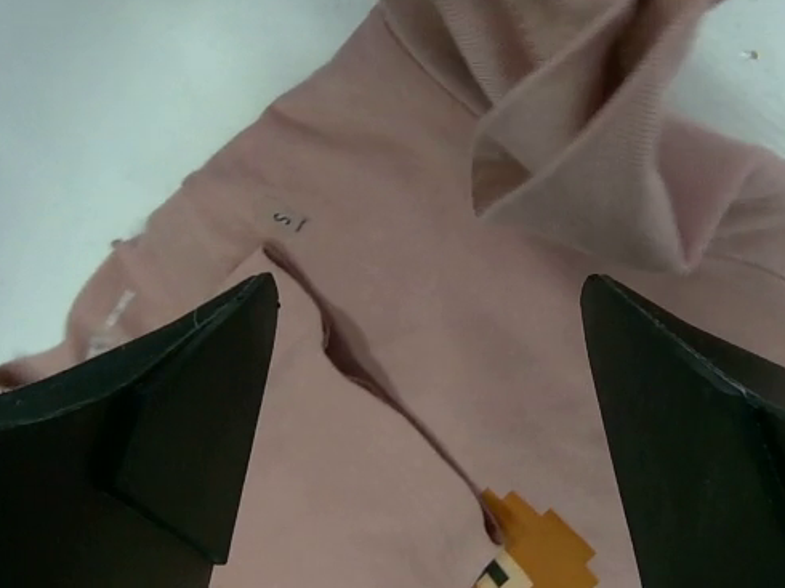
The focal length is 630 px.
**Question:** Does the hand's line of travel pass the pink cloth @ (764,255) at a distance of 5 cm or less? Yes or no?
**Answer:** No.

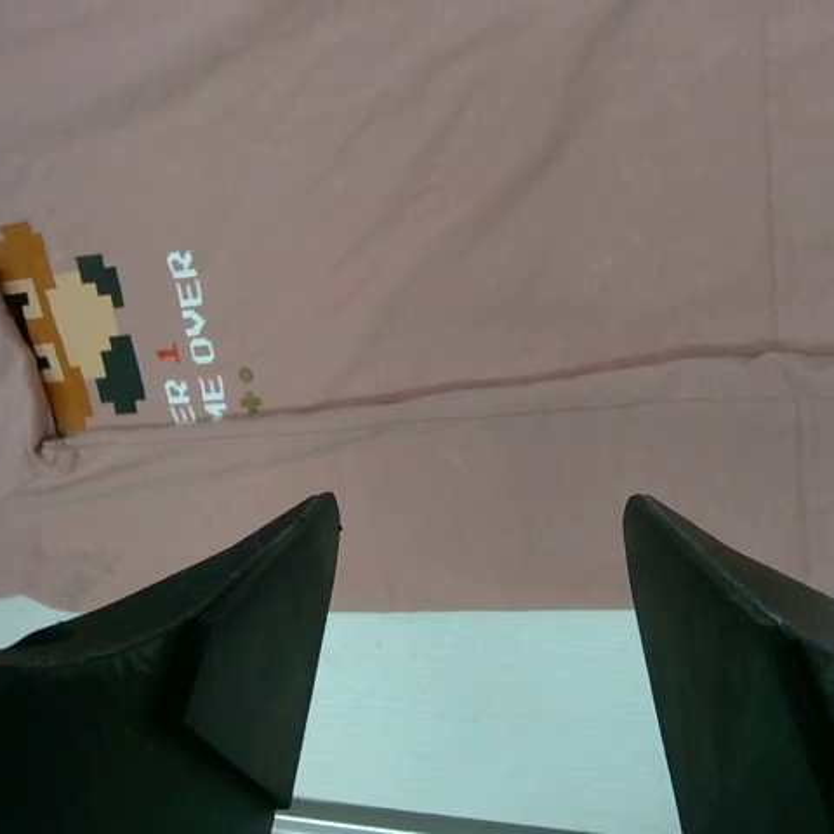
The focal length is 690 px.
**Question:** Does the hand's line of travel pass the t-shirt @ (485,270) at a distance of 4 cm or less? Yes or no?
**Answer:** No.

